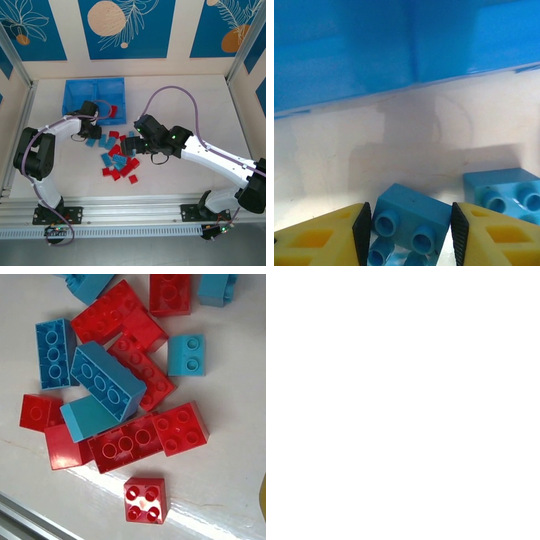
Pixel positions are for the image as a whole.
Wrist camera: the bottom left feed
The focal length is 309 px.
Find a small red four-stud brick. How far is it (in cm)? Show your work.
Location: (145, 500)
Edges: (124, 500), (166, 500)
Span in the image = 166 - 124 = 42 px
Real span: about 3.4 cm
Distance from the camera = focal length * real span / span in the image = 309 * 3.4 / 42 = 25.0 cm
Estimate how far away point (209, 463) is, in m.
0.252
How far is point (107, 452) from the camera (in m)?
0.264
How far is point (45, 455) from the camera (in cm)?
30.9
